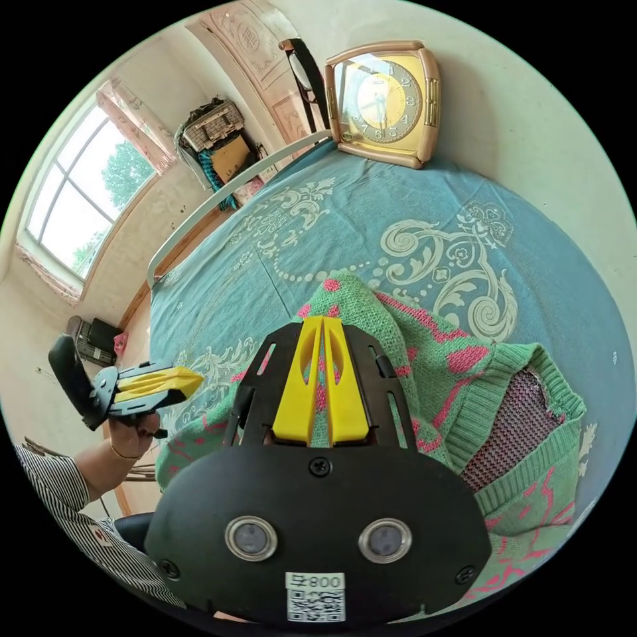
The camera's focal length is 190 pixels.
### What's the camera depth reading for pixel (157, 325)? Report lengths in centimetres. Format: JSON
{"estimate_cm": 49.9}

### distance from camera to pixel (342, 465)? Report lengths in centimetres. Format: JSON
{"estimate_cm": 4.5}

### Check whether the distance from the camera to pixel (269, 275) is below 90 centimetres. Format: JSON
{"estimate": true}

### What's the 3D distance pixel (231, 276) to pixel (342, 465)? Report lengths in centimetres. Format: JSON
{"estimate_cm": 48.8}

